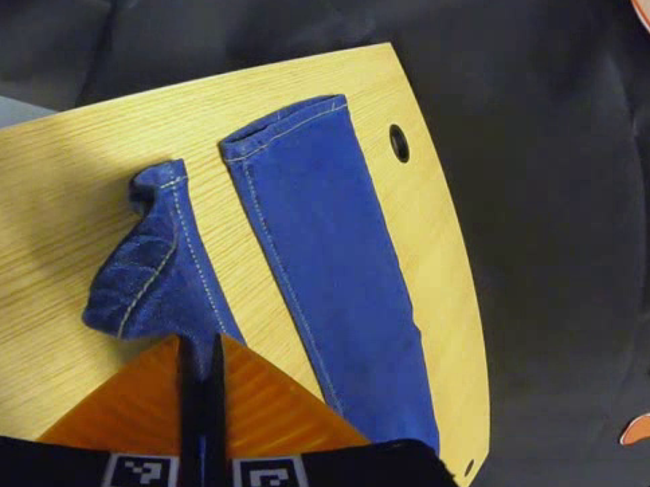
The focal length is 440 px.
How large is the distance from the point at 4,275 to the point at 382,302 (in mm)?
389

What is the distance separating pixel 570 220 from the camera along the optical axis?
2.081ft

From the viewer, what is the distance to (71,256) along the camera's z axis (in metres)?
0.206

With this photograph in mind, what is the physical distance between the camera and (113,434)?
0.081 m

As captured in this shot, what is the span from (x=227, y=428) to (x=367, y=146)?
46.3cm

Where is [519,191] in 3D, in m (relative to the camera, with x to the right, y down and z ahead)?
(0.330, -0.079, 0.668)

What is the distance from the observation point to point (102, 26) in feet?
2.047

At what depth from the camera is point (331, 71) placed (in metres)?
0.467

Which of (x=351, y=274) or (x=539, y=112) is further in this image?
(x=539, y=112)

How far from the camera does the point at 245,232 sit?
324 mm

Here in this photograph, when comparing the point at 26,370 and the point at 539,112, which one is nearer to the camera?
the point at 26,370

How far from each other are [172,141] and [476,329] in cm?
77.2

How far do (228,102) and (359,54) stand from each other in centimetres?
30.7

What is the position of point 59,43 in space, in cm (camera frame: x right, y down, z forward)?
(-51.5, -44.3, 64.2)

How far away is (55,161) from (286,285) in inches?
8.39

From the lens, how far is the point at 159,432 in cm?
8.5

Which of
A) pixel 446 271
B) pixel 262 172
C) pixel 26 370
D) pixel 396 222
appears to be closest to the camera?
pixel 26 370

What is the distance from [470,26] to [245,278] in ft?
1.766

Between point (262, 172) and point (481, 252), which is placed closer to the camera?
point (262, 172)

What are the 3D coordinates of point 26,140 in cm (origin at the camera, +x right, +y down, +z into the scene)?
(-16.0, -5.9, 18.5)

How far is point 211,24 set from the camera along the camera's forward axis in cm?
62.6

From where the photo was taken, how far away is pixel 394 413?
0.500 metres

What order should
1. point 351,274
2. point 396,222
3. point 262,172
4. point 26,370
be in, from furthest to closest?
point 396,222, point 351,274, point 262,172, point 26,370
